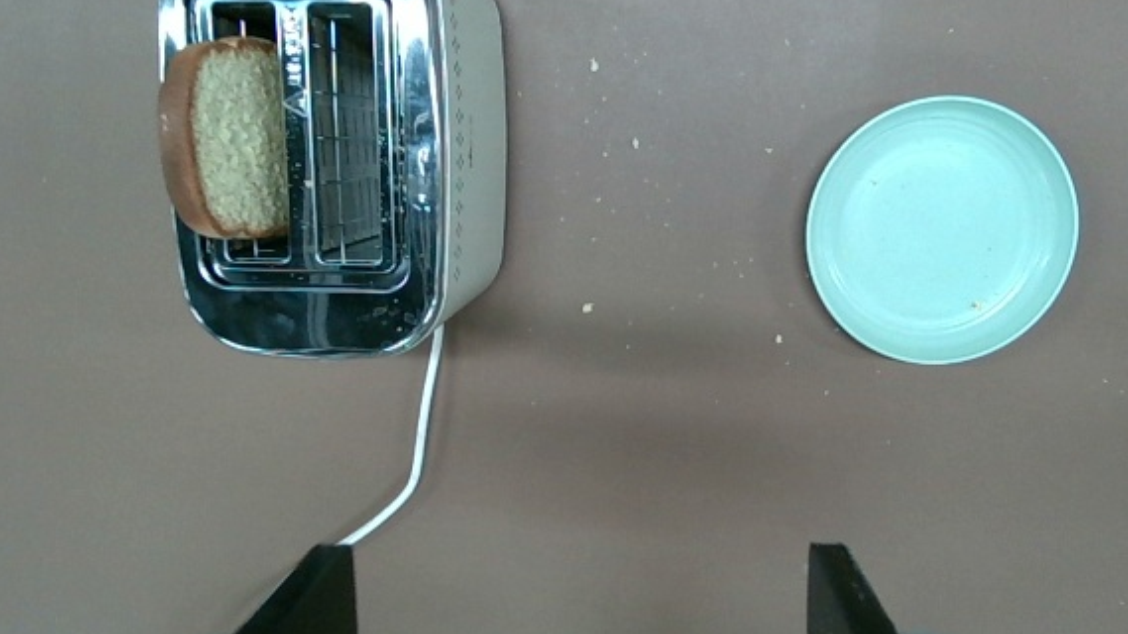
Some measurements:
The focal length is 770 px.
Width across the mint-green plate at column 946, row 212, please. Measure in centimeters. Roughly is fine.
20 cm
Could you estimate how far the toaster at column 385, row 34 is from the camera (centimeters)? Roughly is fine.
40 cm
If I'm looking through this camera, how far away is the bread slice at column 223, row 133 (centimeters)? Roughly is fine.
38 cm
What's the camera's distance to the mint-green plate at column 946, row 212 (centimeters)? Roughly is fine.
57 cm
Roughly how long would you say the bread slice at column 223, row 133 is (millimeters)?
100 mm
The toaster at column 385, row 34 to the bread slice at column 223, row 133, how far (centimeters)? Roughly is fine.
10 cm
